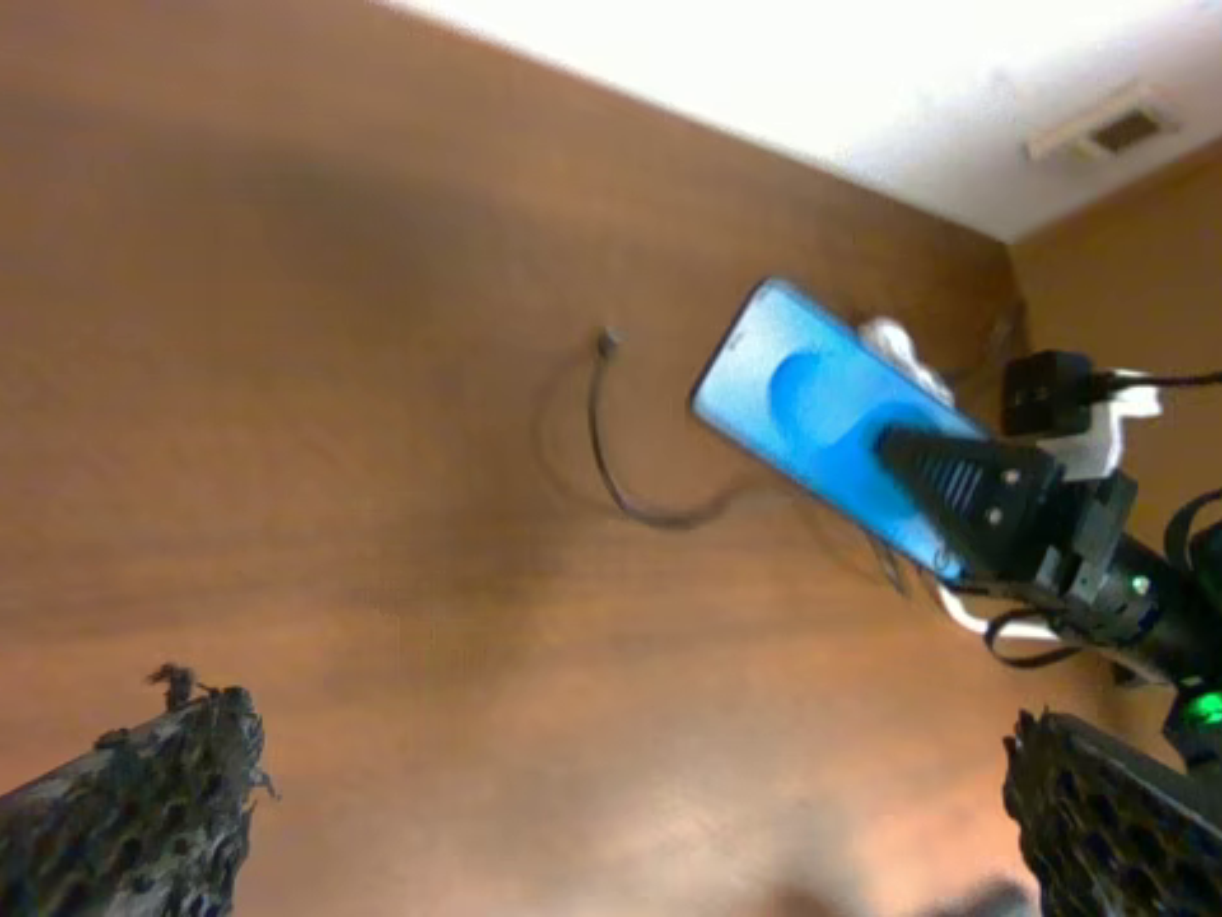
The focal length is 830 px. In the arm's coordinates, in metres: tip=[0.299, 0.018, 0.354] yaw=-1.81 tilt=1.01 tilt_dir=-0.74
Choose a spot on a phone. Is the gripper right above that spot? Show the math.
Phone: pixel (798, 393)
Where the gripper would land: (143, 770)
Offset right in the picture ~ 0.197 m
Offset up in the picture ~ 0.163 m
Picture right, in the arm's axes = (cos(yaw), sin(yaw)) = (cos(-1.81), sin(-1.81)) = (-0.237, -0.972)
Picture up, in the arm's axes = (-sin(yaw), cos(yaw)) = (0.972, -0.237)
Move = offset right * picture right + offset up * picture up = 0.197 * (-0.237, -0.972) + 0.163 * (0.972, -0.237) = (0.112, -0.230) m
Goal = tip + move = (0.299, 0.018) + (0.112, -0.230) = (0.411, -0.212) m
Distance to move = sqrt(0.112**2 + (-0.230)**2) = 0.256 m
Lined up (within 0.02 m)? 0.256 >= 0.02, so no
